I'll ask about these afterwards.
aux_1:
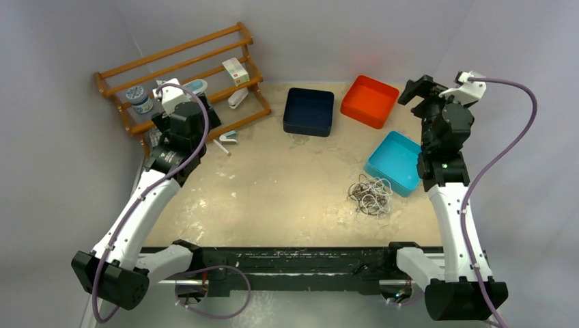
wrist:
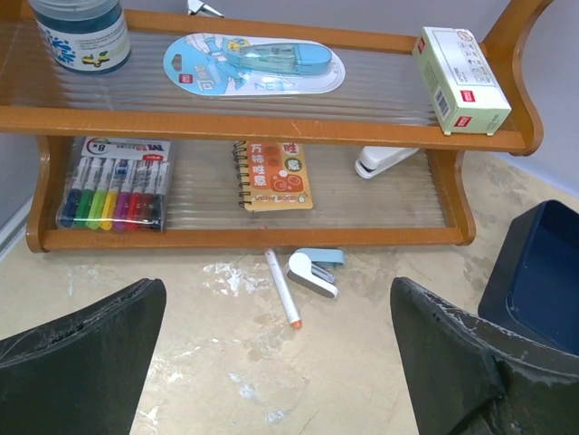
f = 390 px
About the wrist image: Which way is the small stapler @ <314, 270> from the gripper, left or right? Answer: Looks like right.
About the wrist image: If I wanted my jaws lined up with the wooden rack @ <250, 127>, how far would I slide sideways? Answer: Looks like 3.0 cm left.
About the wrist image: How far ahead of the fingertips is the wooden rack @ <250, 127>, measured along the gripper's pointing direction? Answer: That'd be 19.9 cm.
